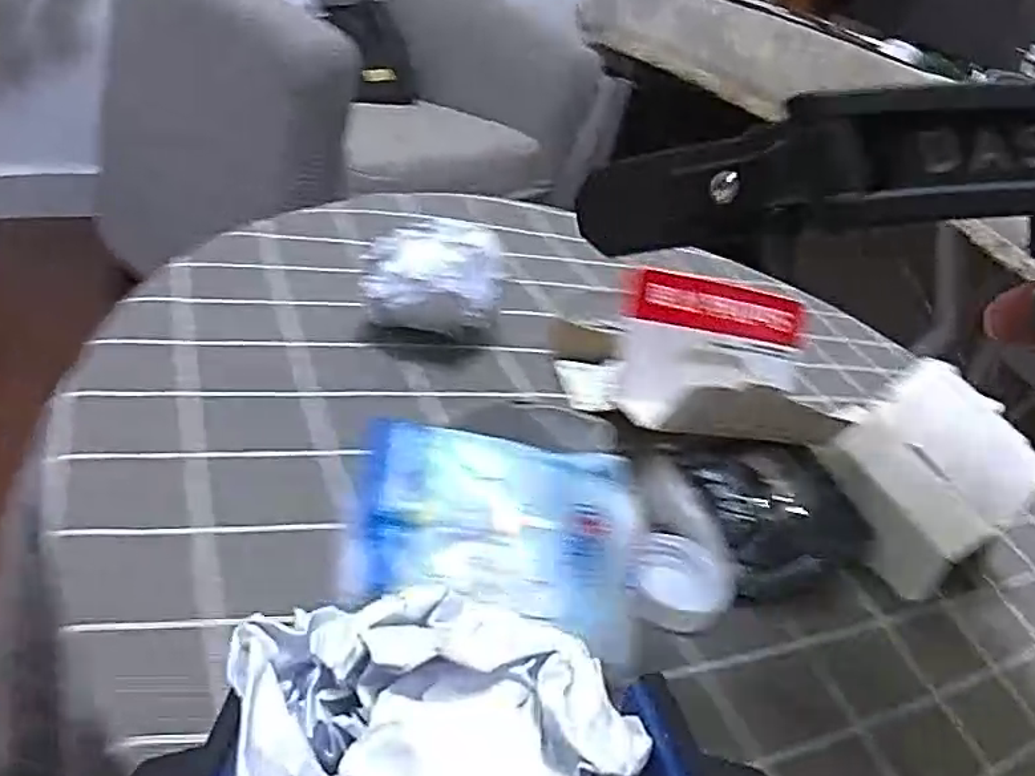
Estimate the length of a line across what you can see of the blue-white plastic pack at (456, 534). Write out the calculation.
True span ≈ 6.8 cm
Edges: (353, 518), (627, 563)
Span in pixels = √((627 − 353)² + (563 − 518)²) = 278 px
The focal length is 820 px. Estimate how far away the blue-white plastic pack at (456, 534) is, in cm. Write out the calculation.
Distance = focal length × true span / span in pixels = 820 × 6.8 / 278 = 20.1 cm
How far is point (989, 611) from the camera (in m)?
0.259
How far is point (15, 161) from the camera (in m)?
1.432
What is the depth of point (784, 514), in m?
0.236
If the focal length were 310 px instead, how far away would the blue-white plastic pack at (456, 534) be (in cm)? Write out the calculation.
Distance = focal length × true span / span in pixels = 310 × 6.8 / 278 = 7.6 cm
